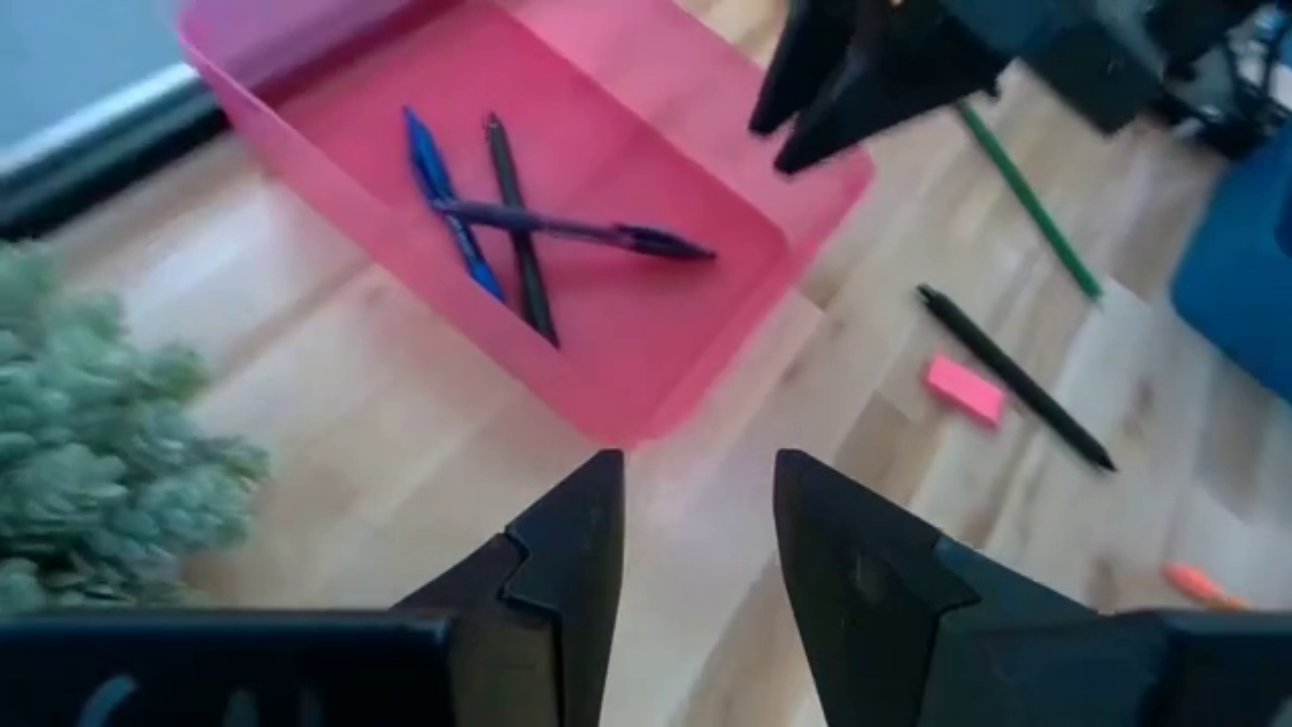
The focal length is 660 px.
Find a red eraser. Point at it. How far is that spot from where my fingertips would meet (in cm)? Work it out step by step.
Where the fingertips would meet: at (711, 484), depth ≈ 11.0 cm
Red eraser: at (957, 384), depth ≈ 35.4 cm
Forward = object depth − fingertip depth = 35.4 − 11.0 = 24.4 cm
Right of the fingertips ≈ 15.7 cm
Down from the fingertips ≈ -1.1 cm
Straight-line distance = √(forward² + right² + down²) = √(24.4² + 15.7² + (-1.1)²) = 29.0 cm
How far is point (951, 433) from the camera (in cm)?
34.7
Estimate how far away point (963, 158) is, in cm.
43.8
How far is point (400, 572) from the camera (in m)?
0.26
